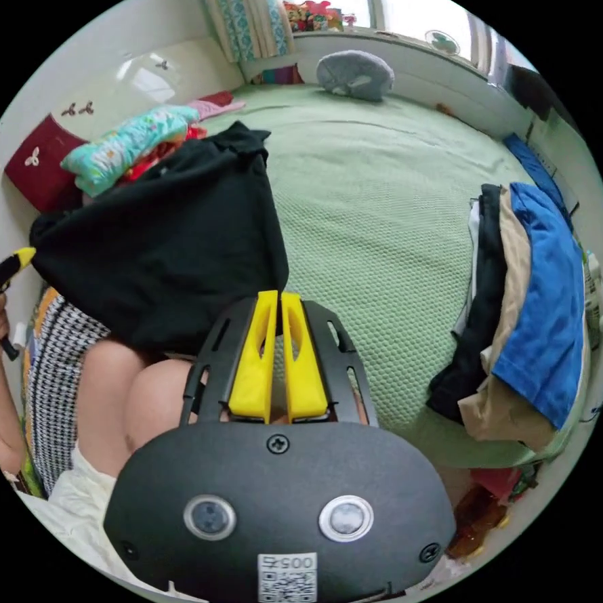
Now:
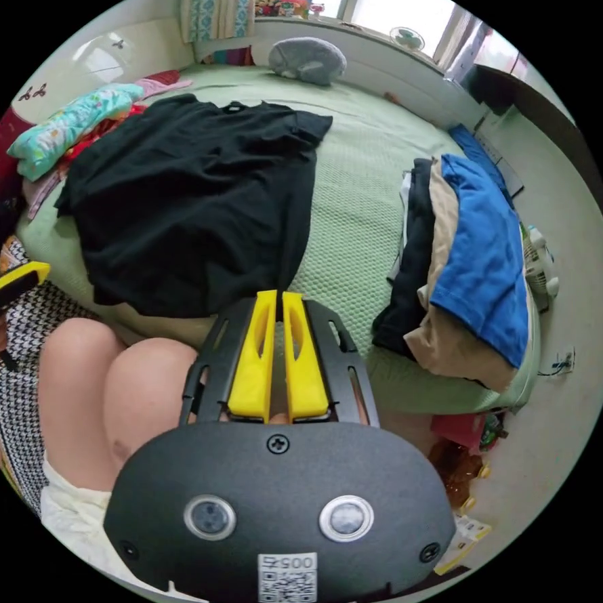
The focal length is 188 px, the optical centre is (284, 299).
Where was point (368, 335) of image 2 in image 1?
[423, 395]
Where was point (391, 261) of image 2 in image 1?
[458, 310]
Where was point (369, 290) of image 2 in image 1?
[432, 345]
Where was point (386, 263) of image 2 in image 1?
[452, 313]
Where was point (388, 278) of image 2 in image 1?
[453, 331]
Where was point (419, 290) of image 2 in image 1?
[483, 352]
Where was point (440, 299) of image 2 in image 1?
[502, 370]
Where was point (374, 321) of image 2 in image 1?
[431, 380]
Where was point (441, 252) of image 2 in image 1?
[511, 312]
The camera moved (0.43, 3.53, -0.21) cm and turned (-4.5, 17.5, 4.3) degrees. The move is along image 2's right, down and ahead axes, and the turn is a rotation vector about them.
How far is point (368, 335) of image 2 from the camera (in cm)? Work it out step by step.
In image 1: (423, 395)
Lens distortion: too large to triangulate
Estimated depth ≈ 19.6 cm
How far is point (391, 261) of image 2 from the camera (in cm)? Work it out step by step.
In image 1: (458, 310)
Lens distortion: too large to triangulate
Estimated depth ≈ 22.8 cm
